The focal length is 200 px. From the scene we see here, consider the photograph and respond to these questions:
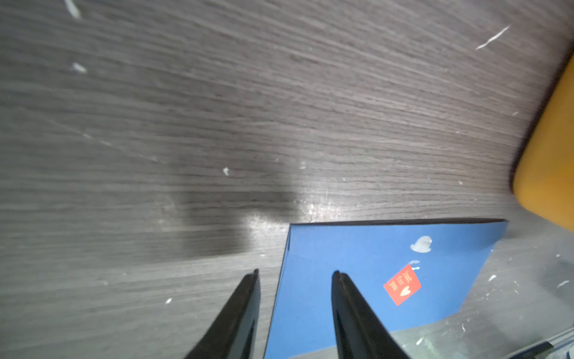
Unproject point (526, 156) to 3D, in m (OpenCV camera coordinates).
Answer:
(0.178, -0.012, 0.151)

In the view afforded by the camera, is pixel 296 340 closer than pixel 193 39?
No

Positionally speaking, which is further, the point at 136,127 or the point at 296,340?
the point at 296,340

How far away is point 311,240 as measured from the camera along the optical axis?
118mm

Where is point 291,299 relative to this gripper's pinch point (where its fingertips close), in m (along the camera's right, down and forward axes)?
(0.000, 0.026, 0.035)

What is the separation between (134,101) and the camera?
7.1 cm

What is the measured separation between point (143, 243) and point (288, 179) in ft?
0.230

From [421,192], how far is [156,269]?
0.524 ft

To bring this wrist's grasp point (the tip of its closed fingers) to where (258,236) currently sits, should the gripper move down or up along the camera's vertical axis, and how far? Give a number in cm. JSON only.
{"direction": "up", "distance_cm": 1.9}

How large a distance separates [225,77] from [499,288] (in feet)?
1.165

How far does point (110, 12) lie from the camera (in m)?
0.062

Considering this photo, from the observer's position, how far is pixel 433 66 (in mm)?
104

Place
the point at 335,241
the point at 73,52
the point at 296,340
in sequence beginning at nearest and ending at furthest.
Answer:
the point at 73,52 → the point at 335,241 → the point at 296,340

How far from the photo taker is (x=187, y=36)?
6.9cm

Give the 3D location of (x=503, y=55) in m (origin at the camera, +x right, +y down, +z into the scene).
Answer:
(0.124, -0.064, 0.117)

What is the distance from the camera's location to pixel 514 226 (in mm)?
196

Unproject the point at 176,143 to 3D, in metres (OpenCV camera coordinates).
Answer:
(-0.045, -0.011, 0.079)

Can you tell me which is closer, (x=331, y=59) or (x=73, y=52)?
(x=73, y=52)

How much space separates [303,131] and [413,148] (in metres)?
0.071

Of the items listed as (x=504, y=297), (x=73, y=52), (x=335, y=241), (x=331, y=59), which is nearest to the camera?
(x=73, y=52)

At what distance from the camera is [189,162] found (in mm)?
83

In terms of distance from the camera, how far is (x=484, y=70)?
0.116 m

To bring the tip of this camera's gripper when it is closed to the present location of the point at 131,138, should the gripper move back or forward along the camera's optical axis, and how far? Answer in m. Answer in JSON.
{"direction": "back", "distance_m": 0.021}

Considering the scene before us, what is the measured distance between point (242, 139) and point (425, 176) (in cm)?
11.9

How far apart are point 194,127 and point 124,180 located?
3.3cm

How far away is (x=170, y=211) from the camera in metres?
0.087

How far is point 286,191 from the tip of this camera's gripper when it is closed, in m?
0.043
